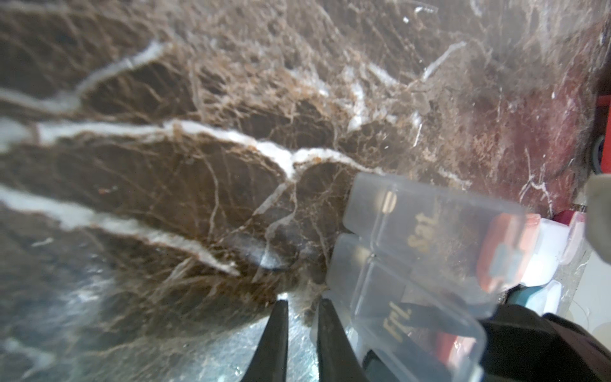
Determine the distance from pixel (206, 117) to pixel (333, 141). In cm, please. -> 5.2 centimeters.
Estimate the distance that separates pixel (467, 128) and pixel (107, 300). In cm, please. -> 20.3 centimeters.
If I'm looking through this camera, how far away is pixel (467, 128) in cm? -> 14.5 centimeters.
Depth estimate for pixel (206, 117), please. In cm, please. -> 7.0 centimeters.
